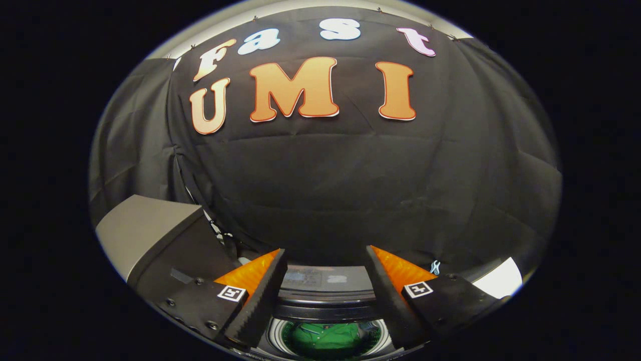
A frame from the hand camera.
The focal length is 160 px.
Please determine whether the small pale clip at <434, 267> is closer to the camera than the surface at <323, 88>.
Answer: no
